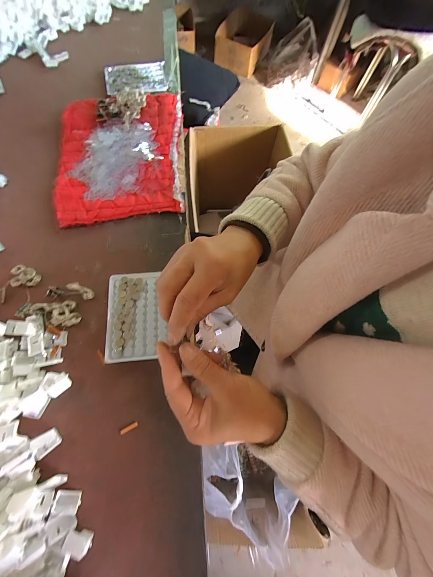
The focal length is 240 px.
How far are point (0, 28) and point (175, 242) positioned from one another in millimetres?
689

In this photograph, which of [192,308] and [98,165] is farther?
[98,165]

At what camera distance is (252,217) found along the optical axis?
0.267 meters

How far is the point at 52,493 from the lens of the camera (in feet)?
0.902

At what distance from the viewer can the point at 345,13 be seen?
4.330ft

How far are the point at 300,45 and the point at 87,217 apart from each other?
197.0 cm

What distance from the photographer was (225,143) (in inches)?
33.41

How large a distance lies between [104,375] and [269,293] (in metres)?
0.288

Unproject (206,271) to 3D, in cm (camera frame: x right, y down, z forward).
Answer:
(-0.9, -1.5, 20.3)

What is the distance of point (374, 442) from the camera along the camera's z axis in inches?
7.47

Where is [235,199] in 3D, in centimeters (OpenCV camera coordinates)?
(8.9, -42.1, 113.4)

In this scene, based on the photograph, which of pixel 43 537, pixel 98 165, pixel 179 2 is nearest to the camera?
pixel 43 537

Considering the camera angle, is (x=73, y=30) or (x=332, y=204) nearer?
(x=332, y=204)

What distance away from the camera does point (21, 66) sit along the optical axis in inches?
21.85

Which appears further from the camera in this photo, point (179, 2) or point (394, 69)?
point (179, 2)

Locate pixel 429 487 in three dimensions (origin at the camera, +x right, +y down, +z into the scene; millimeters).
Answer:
(138, 129, 158)

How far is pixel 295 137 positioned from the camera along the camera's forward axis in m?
1.570

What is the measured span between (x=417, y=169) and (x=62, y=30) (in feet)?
2.889

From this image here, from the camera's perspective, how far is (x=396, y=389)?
17.5 centimetres

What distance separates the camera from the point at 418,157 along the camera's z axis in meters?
0.173

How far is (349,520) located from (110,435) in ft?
0.896

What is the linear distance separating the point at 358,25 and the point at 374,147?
5.365 feet

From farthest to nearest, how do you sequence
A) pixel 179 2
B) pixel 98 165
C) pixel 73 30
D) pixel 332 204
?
1. pixel 179 2
2. pixel 73 30
3. pixel 98 165
4. pixel 332 204
